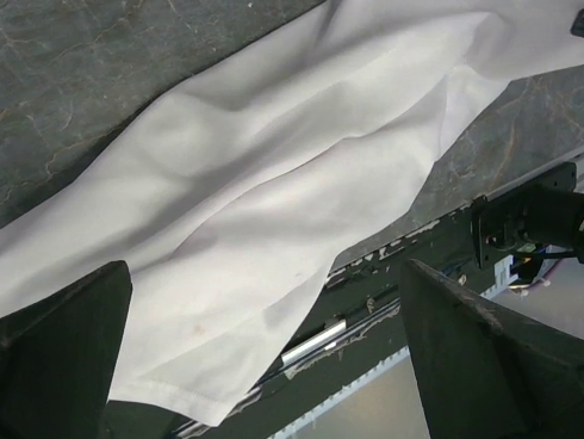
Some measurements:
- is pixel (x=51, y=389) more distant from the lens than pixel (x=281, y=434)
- No.
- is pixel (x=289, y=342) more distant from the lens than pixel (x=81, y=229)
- Yes.
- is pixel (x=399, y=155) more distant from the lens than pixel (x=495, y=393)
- Yes.
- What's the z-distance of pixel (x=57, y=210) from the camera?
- Its depth is about 9.9 in.
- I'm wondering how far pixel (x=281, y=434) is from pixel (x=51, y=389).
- Around 13.6 in, point to point.
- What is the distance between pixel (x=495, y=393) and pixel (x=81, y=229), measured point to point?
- Around 9.2 in.
